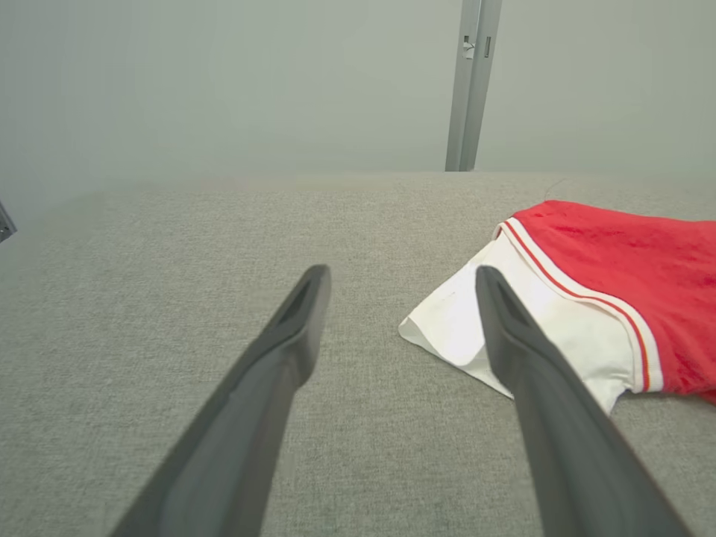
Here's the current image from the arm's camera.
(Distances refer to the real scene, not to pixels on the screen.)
So how far is pixel (649, 275) from pixel (266, 27)?
They're about 618 mm apart.

How far away does pixel (275, 151) sit from the point where this was shot?
It's about 713 mm away.

What distance separates pixel (627, 127) from the camera?
It's 710 mm away.

camera to pixel (649, 275) distance pls
Somewhere near 238 mm.

